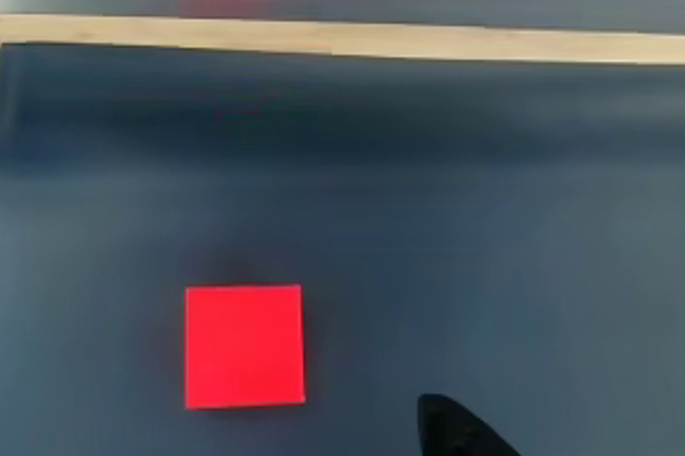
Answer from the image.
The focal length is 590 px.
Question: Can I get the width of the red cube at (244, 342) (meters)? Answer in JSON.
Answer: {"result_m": 0.029}

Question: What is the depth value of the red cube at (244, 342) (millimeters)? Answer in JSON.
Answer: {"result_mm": 150}

